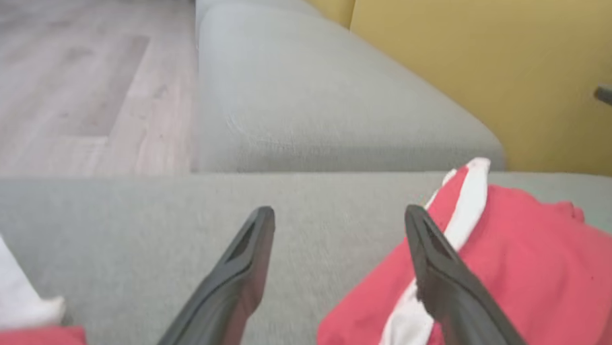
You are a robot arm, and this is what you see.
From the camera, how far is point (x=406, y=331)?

That's 14.6 centimeters.

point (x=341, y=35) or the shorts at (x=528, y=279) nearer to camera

The shorts at (x=528, y=279) is nearer the lens.

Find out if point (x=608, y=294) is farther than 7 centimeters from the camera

yes

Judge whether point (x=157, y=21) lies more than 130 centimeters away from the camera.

yes

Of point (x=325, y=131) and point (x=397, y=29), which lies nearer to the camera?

Point (x=325, y=131) sits closer.

